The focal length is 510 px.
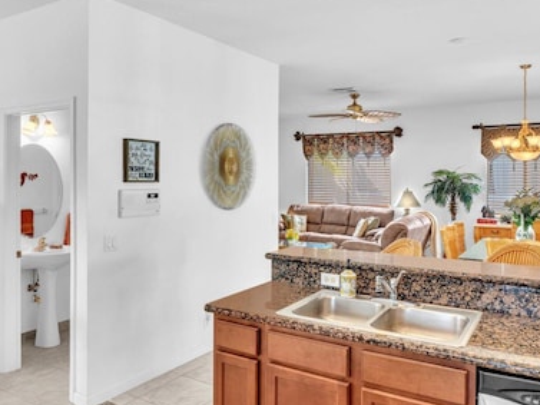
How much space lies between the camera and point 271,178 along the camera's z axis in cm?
502

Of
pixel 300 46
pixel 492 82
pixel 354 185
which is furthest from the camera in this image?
pixel 354 185

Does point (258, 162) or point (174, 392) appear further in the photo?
point (258, 162)

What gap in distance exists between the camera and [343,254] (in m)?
2.86

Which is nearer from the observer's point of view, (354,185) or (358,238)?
(358,238)

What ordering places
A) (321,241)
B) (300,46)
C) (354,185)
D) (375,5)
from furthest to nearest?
(354,185) → (321,241) → (300,46) → (375,5)

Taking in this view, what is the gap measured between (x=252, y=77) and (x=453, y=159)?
5088 mm

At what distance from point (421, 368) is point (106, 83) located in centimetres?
248

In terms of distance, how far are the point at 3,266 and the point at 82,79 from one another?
1632 millimetres

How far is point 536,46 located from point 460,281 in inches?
124

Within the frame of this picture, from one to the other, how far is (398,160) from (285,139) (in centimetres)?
233

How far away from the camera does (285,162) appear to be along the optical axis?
1033 cm

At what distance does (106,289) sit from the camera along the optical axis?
3.31 meters

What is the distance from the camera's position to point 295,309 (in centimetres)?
236

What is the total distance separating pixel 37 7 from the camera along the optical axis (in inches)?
132

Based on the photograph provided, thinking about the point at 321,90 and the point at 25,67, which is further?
the point at 321,90

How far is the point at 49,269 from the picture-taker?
4304 mm

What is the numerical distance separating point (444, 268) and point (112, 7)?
8.33 ft

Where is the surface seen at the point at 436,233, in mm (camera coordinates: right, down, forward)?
(2471, 460, 7663)

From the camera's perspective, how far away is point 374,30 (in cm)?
398

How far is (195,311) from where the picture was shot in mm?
4101

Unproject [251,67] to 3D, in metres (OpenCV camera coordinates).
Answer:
(-0.17, -1.25, 4.70)

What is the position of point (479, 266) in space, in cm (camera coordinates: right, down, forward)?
(102, 31, 252)
